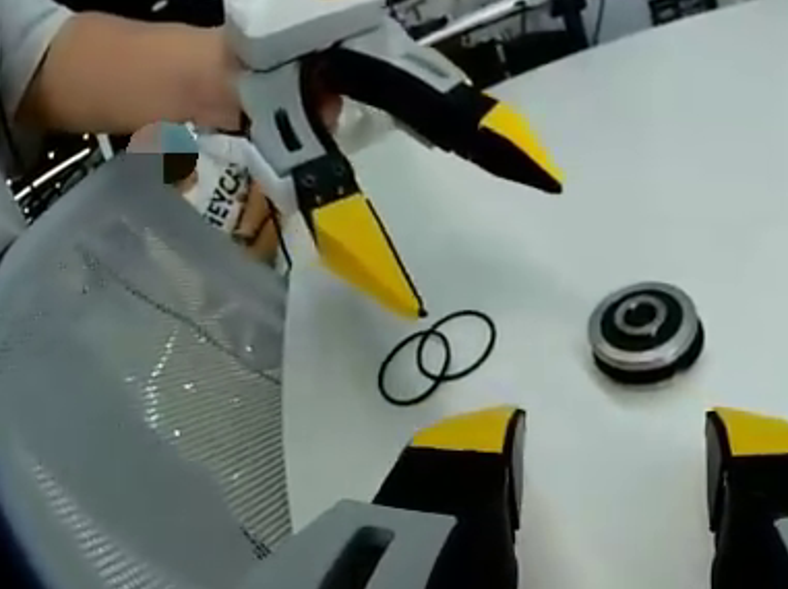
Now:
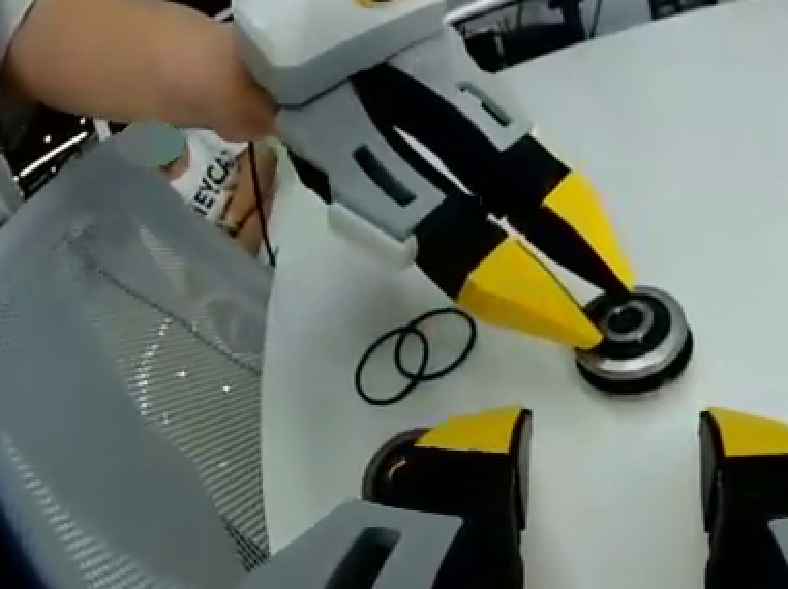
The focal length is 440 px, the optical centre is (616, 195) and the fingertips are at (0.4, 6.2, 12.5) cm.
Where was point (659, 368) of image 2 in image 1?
[672, 359]
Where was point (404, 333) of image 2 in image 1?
[425, 336]
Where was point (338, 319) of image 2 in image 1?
[358, 324]
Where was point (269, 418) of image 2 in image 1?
[291, 423]
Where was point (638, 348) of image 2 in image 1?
[650, 341]
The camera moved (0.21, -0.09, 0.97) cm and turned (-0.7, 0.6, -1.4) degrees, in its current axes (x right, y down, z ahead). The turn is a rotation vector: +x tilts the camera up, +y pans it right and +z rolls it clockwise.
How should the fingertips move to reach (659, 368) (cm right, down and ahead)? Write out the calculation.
Match in image 1: (672, 359)
Lens distortion: small
With the camera's turn undone = (672, 359) rotated by (0.7, -0.6, 1.4) degrees = (663, 354)
Shift in y = 354 - 368 = -14 px
Pixels from centre = 354 - 195 = 159 px
Depth = (focal length · move down - pixels from centre · move ahead) / shift = (440 · (-0.09) - 159 · 0.97) / (-14) = (-39.6 - 154.23) / (-14) = -193.83 / (-14) = 13.8 cm
Right of the camera ≈ 1.5 cm
Down from the camera ≈ 5.8 cm
From the fingertips = (right, down, depth) - fingertips = (1.5, 5.8, 13.8) - (0.4, 6.2, 12.5) = (1.1, -0.4, 1.3) cm
Between the fingers? maybe
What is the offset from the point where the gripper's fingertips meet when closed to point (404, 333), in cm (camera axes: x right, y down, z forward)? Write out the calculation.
Match in image 1: (425, 336)
Lens distortion: too large to triangulate
Estimated depth ≈ 18.8 cm
Right of the camera ≈ -10.3 cm
Down from the camera ≈ 6.7 cm
From the fingertips = (right, down, depth) - fingertips = (-10.3, 6.7, 18.8) - (0.4, 6.2, 12.5) = (-10.7, 0.5, 6.3) cm
Between the fingers? no
